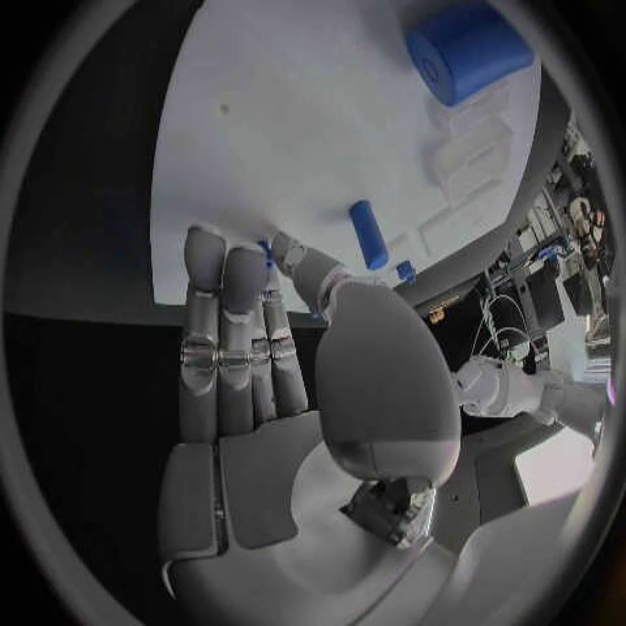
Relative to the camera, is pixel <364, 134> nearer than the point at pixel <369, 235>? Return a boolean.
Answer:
True
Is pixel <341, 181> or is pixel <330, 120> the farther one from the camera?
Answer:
Farther: pixel <341, 181>
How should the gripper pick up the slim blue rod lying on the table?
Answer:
Pinch it gently across its narrow width between the thumb and fingers so it doesn't roll away.
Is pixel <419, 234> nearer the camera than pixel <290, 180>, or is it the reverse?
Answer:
Pixel <290, 180> is closer.
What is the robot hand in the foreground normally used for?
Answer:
Grasping and moving objects
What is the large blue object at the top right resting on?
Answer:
The large blue object is on the white tabletop.
